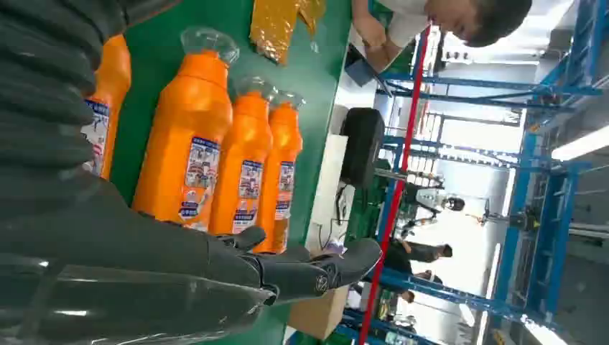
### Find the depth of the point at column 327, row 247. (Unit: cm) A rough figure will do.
Along the camera's viewing axis, the point at column 327, row 247 is 108 centimeters out.

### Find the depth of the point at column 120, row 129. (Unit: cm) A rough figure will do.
Along the camera's viewing axis, the point at column 120, row 129 is 30 centimeters out.

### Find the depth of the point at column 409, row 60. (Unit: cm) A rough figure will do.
Along the camera's viewing axis, the point at column 409, row 60 is 270 centimeters out.

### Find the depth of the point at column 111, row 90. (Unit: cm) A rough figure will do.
Along the camera's viewing axis, the point at column 111, row 90 is 24 centimeters out.

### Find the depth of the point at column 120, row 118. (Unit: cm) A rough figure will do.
Along the camera's viewing axis, the point at column 120, row 118 is 30 centimeters out.

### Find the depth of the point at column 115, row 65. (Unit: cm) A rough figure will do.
Along the camera's viewing axis, the point at column 115, row 65 is 24 centimeters out.

